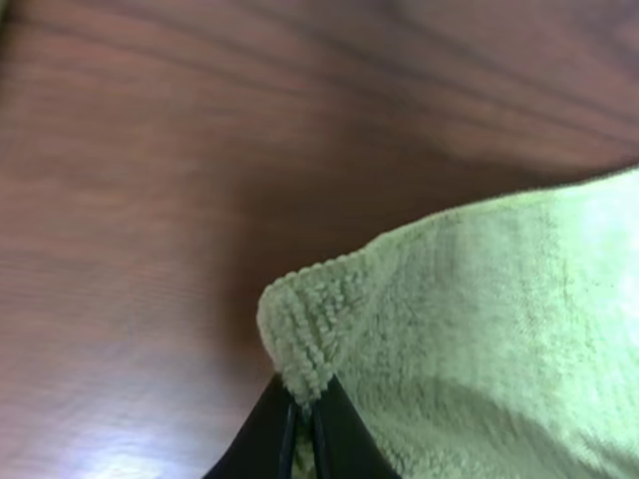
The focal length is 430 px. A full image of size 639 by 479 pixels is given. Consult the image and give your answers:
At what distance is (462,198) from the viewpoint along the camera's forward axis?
0.184m

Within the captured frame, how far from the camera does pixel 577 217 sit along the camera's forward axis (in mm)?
188

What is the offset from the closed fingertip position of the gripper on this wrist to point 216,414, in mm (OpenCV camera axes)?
(-33, 31, 63)

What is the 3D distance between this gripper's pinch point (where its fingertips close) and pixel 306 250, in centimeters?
8.0

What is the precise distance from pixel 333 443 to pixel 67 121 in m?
0.156

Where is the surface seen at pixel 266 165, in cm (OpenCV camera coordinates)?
(-2.1, -2.9, 17.0)

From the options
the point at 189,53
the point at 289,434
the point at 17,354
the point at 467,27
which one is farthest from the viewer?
the point at 467,27

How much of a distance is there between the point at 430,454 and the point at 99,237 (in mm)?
151

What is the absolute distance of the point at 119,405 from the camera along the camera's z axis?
0.152 metres

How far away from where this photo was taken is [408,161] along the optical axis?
0.594ft

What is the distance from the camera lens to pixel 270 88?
0.570 ft

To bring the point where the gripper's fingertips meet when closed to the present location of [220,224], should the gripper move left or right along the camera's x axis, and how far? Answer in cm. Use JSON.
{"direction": "left", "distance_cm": 3.3}

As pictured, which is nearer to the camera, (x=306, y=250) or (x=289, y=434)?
(x=289, y=434)

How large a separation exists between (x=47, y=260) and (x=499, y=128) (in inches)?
7.47

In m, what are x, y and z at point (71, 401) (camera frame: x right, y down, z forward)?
(-0.089, 0.058, 0.149)

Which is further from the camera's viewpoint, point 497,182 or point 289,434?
point 497,182

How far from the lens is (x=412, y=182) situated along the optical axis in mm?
181

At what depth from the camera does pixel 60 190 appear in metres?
0.156

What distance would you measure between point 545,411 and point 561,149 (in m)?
0.112

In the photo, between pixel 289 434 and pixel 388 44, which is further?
pixel 388 44

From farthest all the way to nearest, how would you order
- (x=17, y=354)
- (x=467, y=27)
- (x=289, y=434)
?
(x=467, y=27), (x=17, y=354), (x=289, y=434)

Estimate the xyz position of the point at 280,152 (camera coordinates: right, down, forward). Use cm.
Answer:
(-1.6, -3.5, 17.2)

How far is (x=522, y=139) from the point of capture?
0.630ft

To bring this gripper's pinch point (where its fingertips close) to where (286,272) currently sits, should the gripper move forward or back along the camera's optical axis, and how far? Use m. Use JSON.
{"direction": "forward", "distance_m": 0.073}

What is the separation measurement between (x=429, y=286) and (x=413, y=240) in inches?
0.77

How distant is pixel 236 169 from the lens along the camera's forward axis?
0.168 metres

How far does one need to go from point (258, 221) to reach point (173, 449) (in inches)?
3.52
